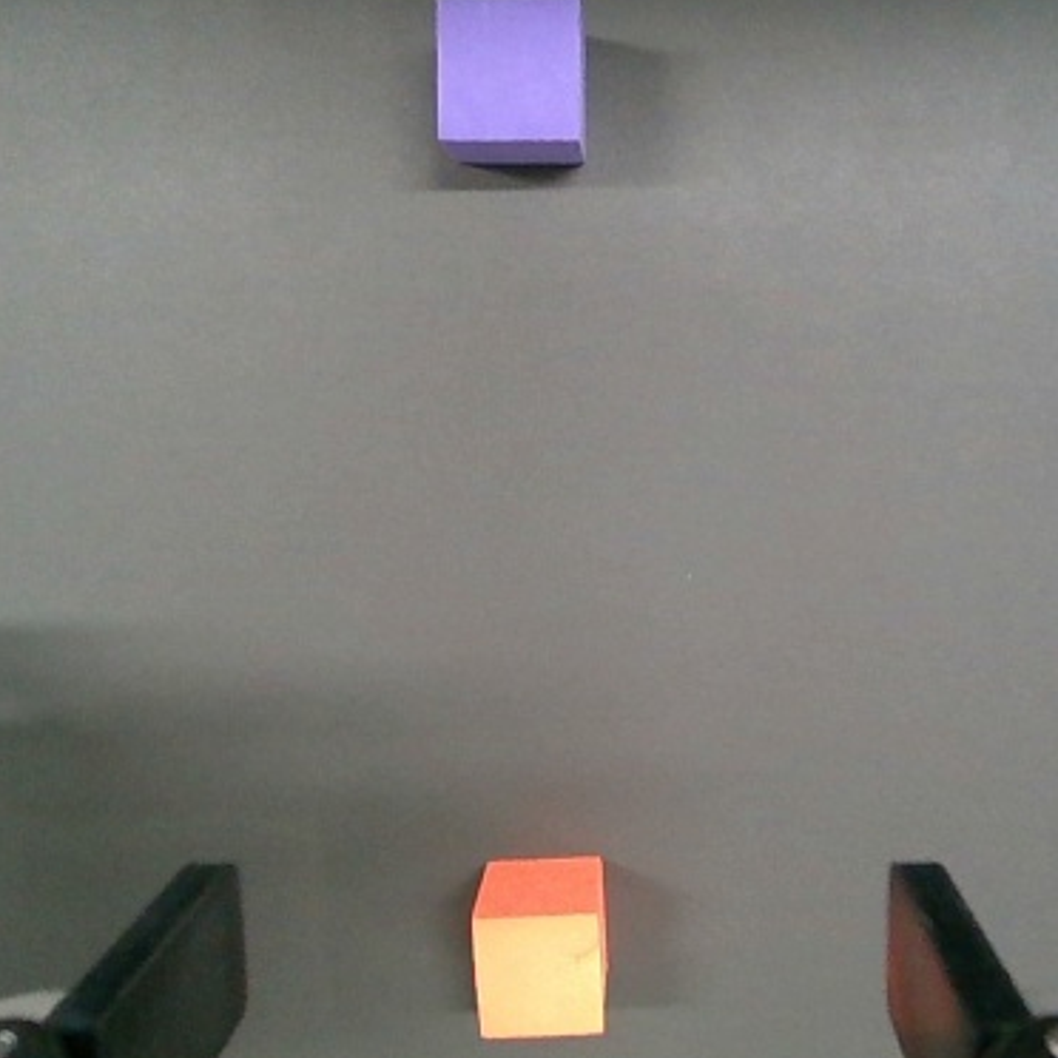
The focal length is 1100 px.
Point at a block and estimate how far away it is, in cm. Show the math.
Location: (510, 52)
Endpoints: (439, 79), (584, 79)
Span in the image = 584 − 439 = 145 px
Actual span ≈ 6.5 cm
Distance from the camera = focal length × actual span ÷ span in the image = 1100 × 6.5 ÷ 145 = 49.3 cm
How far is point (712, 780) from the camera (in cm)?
57.9
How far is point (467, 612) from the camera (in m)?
0.567
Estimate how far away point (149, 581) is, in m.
0.564
